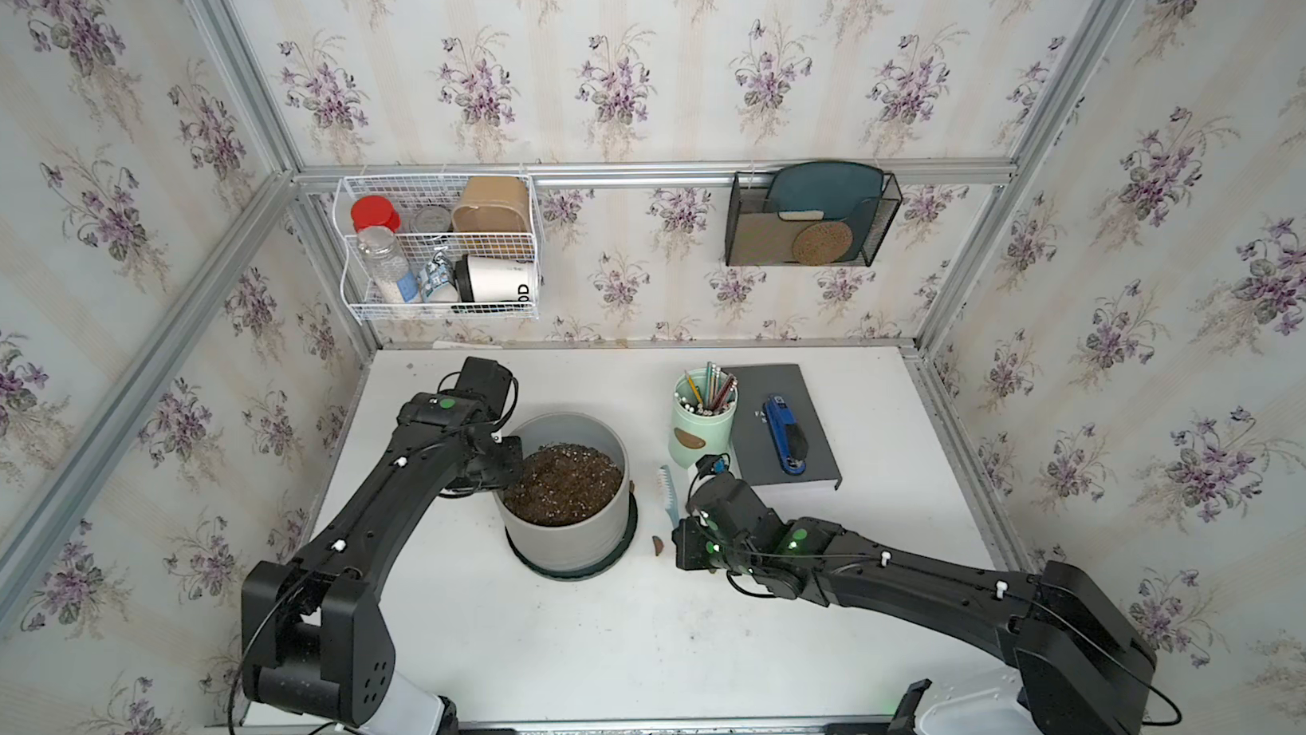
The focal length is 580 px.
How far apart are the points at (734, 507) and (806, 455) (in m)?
0.374
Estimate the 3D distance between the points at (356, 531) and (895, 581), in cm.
46.8
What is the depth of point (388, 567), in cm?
48.9
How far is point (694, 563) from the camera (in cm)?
74.3
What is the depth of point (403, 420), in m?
0.582
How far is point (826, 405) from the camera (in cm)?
112.7
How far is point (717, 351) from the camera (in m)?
1.248
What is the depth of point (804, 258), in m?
1.016
